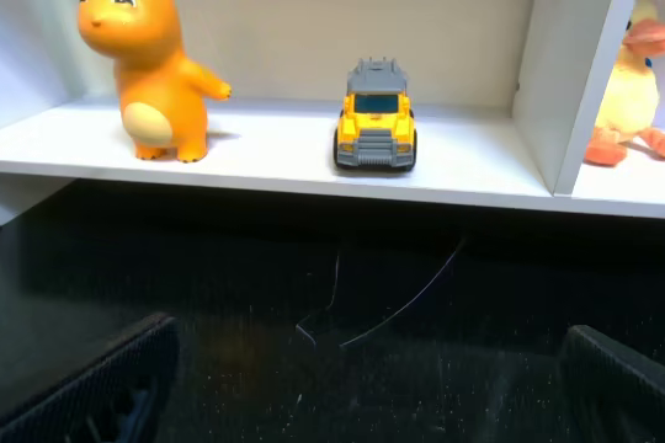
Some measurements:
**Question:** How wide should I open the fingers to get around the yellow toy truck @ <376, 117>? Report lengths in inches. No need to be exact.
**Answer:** 2

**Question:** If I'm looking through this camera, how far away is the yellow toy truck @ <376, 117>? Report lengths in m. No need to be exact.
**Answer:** 0.28

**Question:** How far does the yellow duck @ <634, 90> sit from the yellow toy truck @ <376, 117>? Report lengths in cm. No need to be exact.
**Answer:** 21

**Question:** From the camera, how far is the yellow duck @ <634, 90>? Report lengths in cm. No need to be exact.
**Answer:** 32

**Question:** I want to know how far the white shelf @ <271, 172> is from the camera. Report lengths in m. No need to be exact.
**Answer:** 0.31

